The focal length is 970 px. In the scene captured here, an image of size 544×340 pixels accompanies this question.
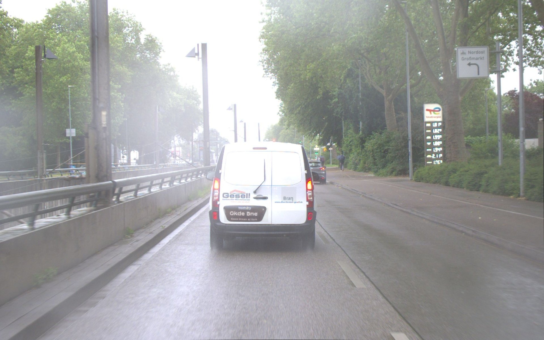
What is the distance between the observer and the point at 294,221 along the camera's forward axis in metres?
15.0

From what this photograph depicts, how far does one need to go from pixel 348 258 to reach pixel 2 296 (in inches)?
287

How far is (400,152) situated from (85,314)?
60.7 metres

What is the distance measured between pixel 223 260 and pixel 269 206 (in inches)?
42.8

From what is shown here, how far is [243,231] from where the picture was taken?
14987mm

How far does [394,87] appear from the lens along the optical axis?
72.9m

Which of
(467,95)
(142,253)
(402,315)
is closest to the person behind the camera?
(402,315)

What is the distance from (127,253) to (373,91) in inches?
2521

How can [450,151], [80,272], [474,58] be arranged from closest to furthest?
1. [80,272]
2. [474,58]
3. [450,151]

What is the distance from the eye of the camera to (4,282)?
29.1ft

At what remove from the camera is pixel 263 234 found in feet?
49.3

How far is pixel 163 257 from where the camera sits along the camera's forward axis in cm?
1499

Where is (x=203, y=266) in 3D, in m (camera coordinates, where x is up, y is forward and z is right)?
(-1.38, 13.49, -0.93)

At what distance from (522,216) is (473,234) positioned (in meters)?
3.34

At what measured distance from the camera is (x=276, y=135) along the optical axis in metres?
15.0

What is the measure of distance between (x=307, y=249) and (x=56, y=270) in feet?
17.5

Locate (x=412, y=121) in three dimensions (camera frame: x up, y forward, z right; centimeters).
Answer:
(312, 6714, 984)

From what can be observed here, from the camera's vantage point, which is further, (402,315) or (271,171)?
(271,171)

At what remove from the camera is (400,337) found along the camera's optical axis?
833 centimetres

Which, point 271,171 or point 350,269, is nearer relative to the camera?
point 350,269

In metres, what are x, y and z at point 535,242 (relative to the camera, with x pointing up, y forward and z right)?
(-1.26, 16.06, 4.38)

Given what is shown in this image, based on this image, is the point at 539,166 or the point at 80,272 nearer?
the point at 80,272

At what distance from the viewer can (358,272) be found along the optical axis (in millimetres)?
12976
